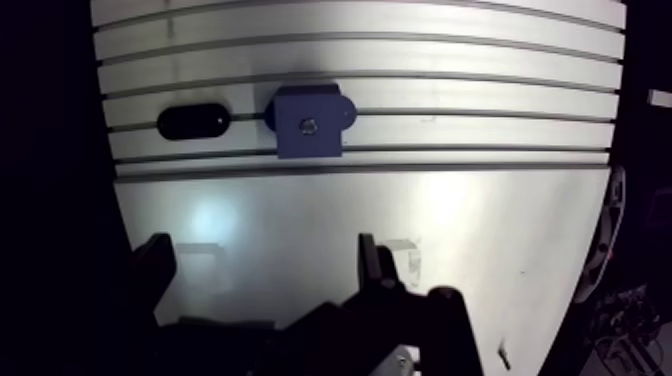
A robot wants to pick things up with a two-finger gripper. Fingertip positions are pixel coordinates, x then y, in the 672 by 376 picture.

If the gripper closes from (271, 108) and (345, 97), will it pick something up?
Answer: Yes

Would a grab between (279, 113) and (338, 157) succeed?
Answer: No

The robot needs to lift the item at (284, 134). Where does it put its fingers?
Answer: [[271, 121], [346, 119]]

